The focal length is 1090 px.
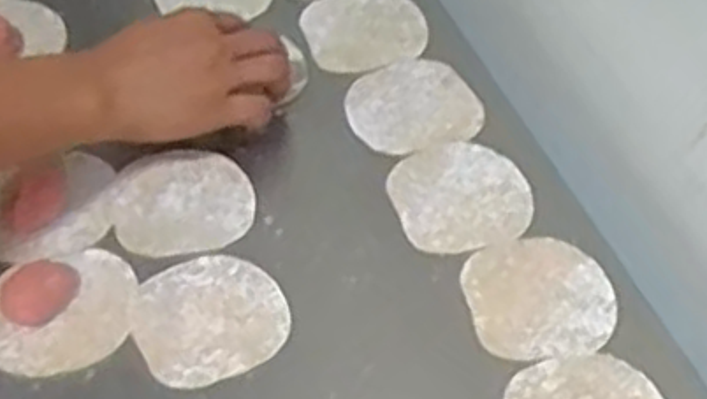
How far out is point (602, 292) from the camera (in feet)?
2.05

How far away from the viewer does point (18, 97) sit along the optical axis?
0.58 metres

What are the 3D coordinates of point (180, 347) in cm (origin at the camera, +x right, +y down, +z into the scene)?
(-9.5, 8.1, 59.3)

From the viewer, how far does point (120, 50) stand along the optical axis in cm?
61.5

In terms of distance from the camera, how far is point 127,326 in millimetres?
601

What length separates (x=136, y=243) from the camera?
64.0 cm

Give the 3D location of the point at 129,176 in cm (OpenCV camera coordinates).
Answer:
(-13.6, -1.4, 65.9)

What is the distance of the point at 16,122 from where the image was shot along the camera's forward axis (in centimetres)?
58.4

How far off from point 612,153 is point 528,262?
10.0 cm

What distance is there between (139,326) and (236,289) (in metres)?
0.06

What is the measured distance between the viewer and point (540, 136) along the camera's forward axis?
0.73m

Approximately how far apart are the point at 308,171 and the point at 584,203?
0.594ft

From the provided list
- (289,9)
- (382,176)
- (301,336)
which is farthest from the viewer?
(289,9)

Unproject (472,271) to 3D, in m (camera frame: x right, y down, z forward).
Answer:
(0.069, 0.042, 0.629)

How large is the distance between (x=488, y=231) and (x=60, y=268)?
0.25m

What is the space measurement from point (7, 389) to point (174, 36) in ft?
0.72

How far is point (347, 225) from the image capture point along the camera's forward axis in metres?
0.65

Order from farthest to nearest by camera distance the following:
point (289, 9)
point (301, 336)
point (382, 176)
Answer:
point (289, 9) > point (382, 176) > point (301, 336)

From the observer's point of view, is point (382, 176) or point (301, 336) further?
point (382, 176)

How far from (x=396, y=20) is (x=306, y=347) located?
0.27 meters

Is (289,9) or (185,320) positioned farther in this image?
(289,9)

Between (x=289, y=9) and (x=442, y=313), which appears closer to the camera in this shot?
(x=442, y=313)

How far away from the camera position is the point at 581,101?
27.54 inches
